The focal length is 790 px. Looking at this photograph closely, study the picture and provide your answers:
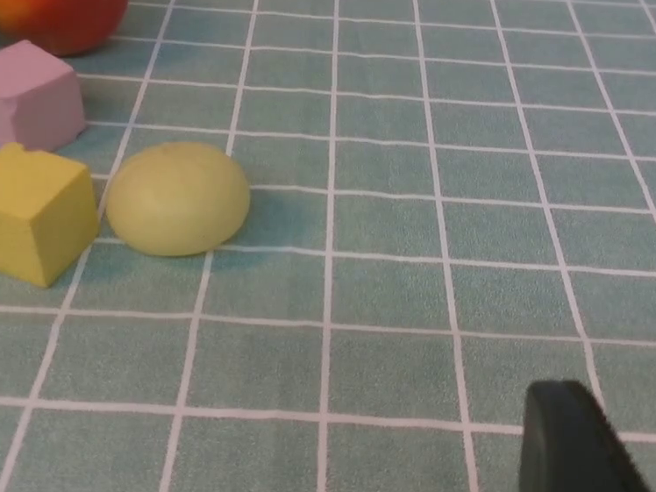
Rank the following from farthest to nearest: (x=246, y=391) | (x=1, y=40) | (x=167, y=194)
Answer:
1. (x=1, y=40)
2. (x=167, y=194)
3. (x=246, y=391)

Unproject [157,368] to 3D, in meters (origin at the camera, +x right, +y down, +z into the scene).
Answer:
(-0.060, 0.043, 0.279)

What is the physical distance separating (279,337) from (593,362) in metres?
0.116

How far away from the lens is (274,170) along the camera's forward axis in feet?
1.205

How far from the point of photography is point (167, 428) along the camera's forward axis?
0.261m

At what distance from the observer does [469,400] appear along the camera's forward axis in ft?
0.907

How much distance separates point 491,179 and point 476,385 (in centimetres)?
12.4

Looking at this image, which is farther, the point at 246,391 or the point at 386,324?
the point at 386,324

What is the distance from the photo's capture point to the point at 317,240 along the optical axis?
333 mm

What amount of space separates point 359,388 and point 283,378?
27 millimetres

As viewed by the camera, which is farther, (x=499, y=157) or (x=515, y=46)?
(x=515, y=46)

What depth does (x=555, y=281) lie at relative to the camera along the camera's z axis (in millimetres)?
324

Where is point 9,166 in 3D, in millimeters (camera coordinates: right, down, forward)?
(-119, -30, 299)

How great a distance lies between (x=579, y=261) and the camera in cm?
33.4

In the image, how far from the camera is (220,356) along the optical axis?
0.285 m

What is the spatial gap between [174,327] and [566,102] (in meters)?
0.252

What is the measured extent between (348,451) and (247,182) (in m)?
0.121

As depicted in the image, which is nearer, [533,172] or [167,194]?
[167,194]

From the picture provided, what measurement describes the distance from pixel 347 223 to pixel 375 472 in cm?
12.1

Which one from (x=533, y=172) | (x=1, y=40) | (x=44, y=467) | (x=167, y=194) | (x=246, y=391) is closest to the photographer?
(x=44, y=467)

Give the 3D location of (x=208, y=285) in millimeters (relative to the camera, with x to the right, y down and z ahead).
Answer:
(-47, 15, 310)

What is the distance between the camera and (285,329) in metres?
0.296

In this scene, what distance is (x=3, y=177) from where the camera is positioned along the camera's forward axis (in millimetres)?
294
